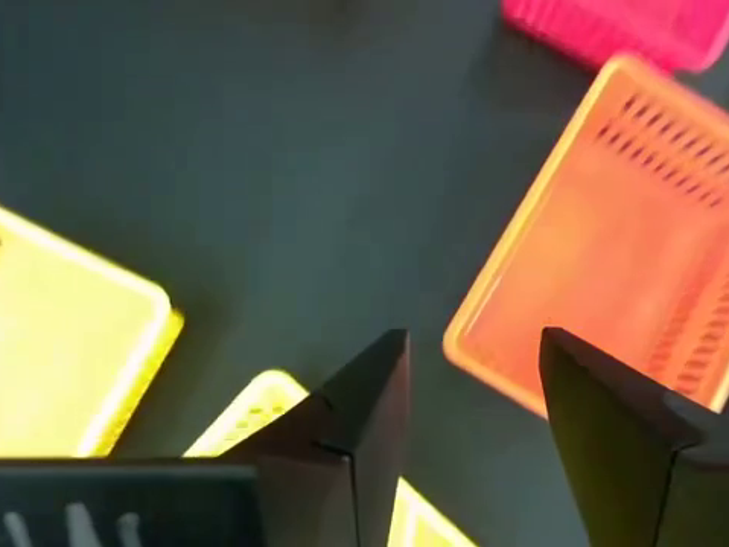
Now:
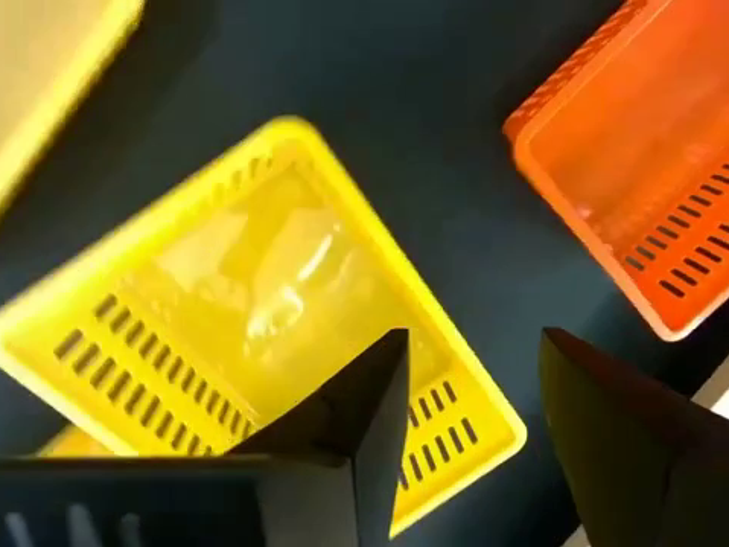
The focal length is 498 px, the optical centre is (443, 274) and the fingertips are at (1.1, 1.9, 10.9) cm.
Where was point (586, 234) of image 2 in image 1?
[529, 398]
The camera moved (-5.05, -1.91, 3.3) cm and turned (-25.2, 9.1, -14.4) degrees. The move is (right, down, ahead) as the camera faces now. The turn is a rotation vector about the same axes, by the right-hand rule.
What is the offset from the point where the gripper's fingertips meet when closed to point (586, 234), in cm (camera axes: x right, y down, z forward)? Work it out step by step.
Same point in image 1: (529, 398)
Lens distortion: small
With the camera's turn undone = (529, 398) rotated by (25.2, -9.1, 14.4) degrees = (443, 184)
Parallax in x = 443 - 586 = -143 px
Pixels from centre = 443 - 443 = 0 px
Depth = (focal length * move right - pixels from centre * move ahead) / parallax = (498 * (-5.05) - 0 * 3.3) / (-143) = (-2514.9 - 0) / (-143) = -2514.9 / (-143) = 17.6 cm
Right of the camera = (x - centre x) * depth / focal length = (586 - 443) * 17.6 / 498 = 5.1 cm
Down from the camera = (y - centre y) * depth / focal length = (234 - 274) * 17.6 / 498 = -1.4 cm
Offset = (right, down, depth) - fingertips = (5.1, -1.4, 17.6) - (1.1, 1.9, 10.9) = (4.0, -3.3, 6.7) cm
Between the fingers? no
